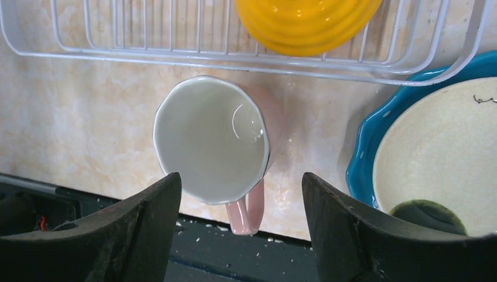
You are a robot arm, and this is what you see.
Robot, how far forward along the approach axis is the dish rack seen at (235, 66) from your fingertips in mm? Return JSON. -> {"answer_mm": 150}
How far must I translate sideways so my jaws align with the dish rack seen at (235, 66) in mm? Return JSON. Use signs: + is right. -> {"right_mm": -10}
